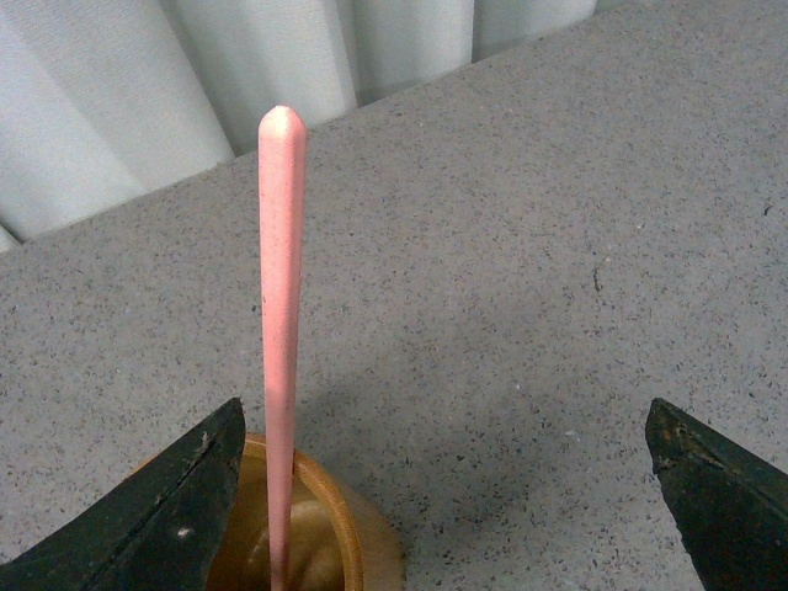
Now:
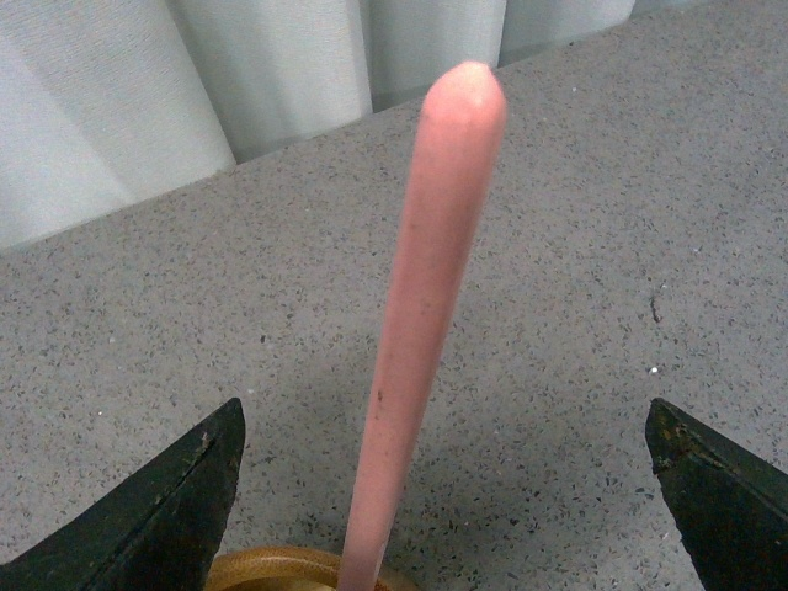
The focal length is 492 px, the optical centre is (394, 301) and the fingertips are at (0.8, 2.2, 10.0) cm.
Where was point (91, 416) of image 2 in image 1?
[111, 373]
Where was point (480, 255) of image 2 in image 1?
[445, 234]
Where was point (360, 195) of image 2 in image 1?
[341, 182]
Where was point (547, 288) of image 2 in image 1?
[502, 262]
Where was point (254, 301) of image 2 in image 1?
[247, 276]
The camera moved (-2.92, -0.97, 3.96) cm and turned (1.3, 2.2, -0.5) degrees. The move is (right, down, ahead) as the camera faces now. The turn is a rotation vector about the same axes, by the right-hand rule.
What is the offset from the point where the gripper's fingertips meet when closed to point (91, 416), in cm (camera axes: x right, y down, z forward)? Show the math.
Same point in image 1: (111, 373)
Lens distortion: small
Corrected for the turn = (111, 373) rotated by (-1.3, -2.2, 0.5) degrees = (84, 384)
Parallax in y = 384 - 416 = -32 px
Pixels from centre = 384 - 301 = 83 px
Depth = (focal length × move down - pixels from centre × move ahead) / parallax = (492 × (-0.97) - 83 × 3.96) / (-32) = (-477.24 - 328.68) / (-32) = -805.92 / (-32) = 25.2 cm
Right of the camera ≈ -15.7 cm
Down from the camera ≈ 6.0 cm
From the fingertips = (right, down, depth) - fingertips = (-15.7, 6.0, 25.2) - (0.8, 2.2, 10.0) = (-16.5, 3.8, 15.2) cm
Is that point where the fingertips would close? no
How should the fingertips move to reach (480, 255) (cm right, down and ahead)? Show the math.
Same point in image 1: (445, 234)
Lens distortion: small
Corrected for the turn = (445, 234) rotated by (-1.3, -2.2, 0.5) degrees = (426, 246)
Parallax in x = 426 - 480 = -54 px
Pixels from centre = 426 - 394 = 32 px
Depth = (focal length × move right - pixels from centre × move ahead) / parallax = (492 × (-2.92) - 32 × 3.96) / (-54) = (-1436.64 - 126.72) / (-54) = -1563.36 / (-54) = 29.0 cm
Right of the camera = (x - centre x) × depth / focal length = (480 - 394) × 29.0 / 492 = 5.1 cm
Down from the camera = (y - centre y) × depth / focal length = (255 - 301) × 29.0 / 492 = -2.7 cm
From the fingertips = (right, down, depth) - fingertips = (5.1, -2.7, 29.0) - (0.8, 2.2, 10.0) = (4.3, -4.9, 19.0) cm
Is that point where the fingertips would close? no
